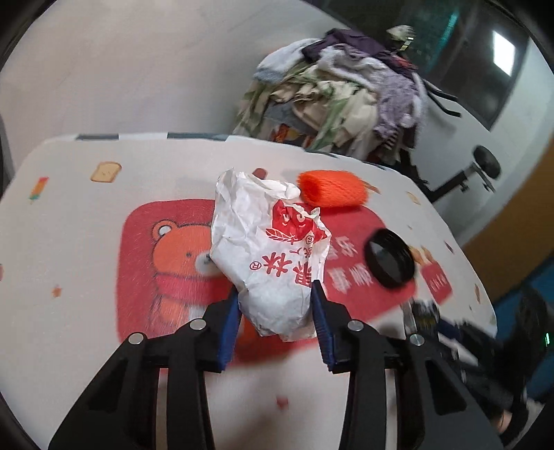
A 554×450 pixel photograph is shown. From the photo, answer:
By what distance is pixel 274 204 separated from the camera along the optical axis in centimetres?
12.7

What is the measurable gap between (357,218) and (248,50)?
0.91 m

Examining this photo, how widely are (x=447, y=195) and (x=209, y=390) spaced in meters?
1.53

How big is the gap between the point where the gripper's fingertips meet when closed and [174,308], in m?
0.09

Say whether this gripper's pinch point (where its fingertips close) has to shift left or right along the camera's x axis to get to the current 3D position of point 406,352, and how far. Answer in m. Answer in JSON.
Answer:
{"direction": "right", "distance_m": 0.048}

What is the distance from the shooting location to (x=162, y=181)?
23.4 cm

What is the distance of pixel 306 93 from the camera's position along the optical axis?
2.091ft

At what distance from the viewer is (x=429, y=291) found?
0.903 ft

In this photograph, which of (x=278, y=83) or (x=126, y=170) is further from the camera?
(x=278, y=83)

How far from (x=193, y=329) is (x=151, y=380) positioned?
27 millimetres

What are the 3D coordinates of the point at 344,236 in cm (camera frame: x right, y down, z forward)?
(9.5, 0.9, 28.4)

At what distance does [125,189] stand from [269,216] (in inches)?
7.84

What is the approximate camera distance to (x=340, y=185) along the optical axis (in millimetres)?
293

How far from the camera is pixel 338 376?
0.16 m

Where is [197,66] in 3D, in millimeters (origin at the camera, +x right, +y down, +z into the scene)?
(-331, -690, 656)

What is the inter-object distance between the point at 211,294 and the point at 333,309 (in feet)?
0.39

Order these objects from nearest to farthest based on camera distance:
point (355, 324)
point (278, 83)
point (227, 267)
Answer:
point (355, 324) < point (227, 267) < point (278, 83)

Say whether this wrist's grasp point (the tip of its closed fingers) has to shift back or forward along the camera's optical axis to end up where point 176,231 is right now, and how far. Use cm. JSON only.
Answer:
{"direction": "forward", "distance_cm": 7.0}

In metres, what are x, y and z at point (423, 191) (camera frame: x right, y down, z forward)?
(0.844, -0.221, 0.994)

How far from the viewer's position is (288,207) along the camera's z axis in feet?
0.42

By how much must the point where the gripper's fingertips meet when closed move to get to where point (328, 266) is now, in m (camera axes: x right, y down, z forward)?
(0.061, 0.008, 0.109)

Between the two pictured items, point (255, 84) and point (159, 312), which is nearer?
point (159, 312)

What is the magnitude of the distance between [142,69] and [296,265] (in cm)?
94.3

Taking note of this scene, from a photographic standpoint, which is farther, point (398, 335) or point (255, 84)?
point (255, 84)

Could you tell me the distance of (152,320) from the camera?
140mm

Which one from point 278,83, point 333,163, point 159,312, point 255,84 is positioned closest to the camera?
point 159,312

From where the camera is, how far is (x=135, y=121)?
27.28 inches
